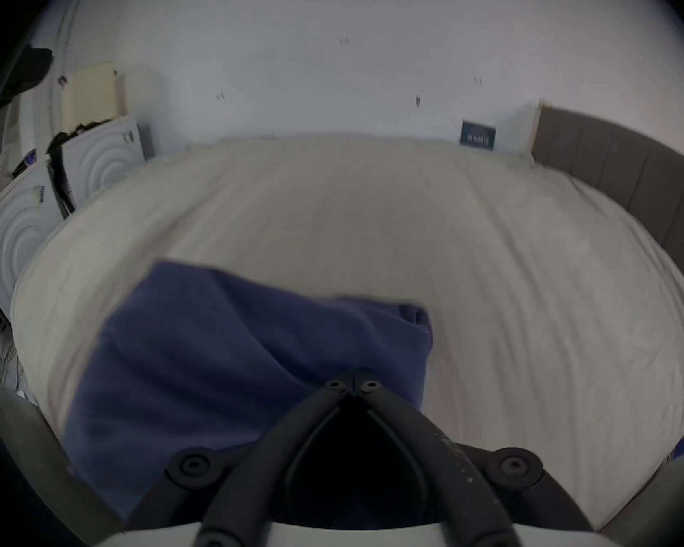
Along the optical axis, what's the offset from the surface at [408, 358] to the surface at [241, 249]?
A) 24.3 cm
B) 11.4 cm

B) 11.4 cm

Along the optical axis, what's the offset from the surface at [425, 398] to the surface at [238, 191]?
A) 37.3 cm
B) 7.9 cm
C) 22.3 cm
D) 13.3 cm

C) 22.3 cm

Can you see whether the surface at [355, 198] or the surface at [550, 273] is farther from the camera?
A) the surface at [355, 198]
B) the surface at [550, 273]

A) the surface at [355, 198]

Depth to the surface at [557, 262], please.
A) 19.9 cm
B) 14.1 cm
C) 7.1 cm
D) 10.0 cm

A) 19.9 cm

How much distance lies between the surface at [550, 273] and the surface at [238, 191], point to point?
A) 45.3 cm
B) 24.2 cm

A) 45.3 cm

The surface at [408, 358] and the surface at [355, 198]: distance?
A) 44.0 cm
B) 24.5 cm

B) 24.5 cm

